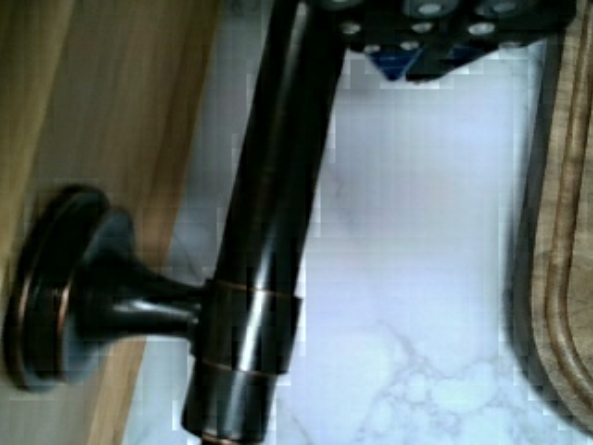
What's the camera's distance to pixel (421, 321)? 22.1 centimetres
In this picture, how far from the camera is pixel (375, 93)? 23.1 centimetres
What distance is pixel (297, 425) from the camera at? 21.4 centimetres
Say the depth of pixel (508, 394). 21.9 centimetres
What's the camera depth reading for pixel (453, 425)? 21.7 centimetres
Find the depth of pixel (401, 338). 21.9 centimetres
